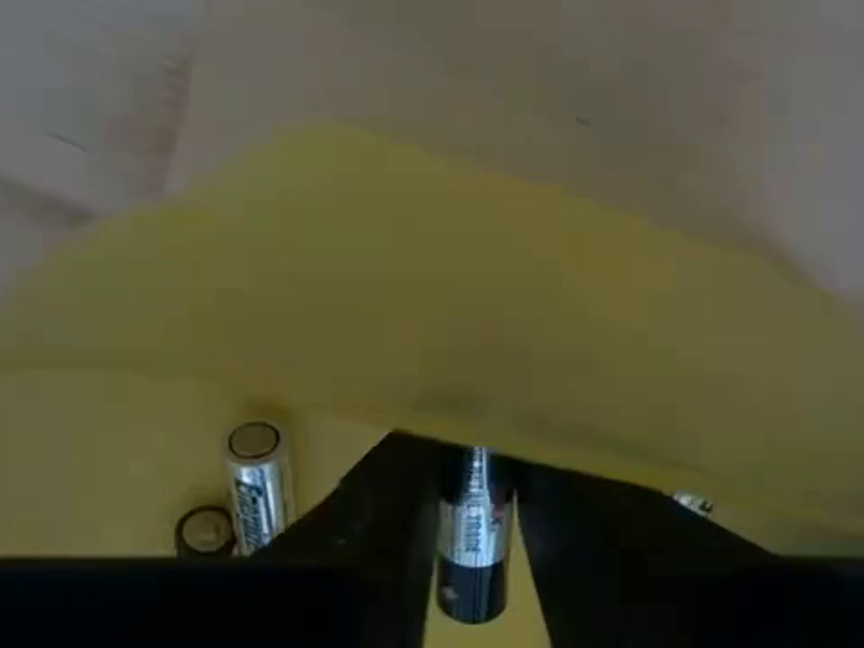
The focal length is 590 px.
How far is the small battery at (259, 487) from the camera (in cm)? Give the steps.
Actual size ≈ 1.3 cm
Opposite edges: (231, 491), (290, 483)
Size in pixels = √((290 - 231)² + (491 - 483)²) = 60 px
Depth = focal length · actual size / size in pixels = 590 · 1.3 / 60 = 12.8 cm
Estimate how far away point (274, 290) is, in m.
0.10
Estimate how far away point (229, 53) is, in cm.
8.4
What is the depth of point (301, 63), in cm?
8.5
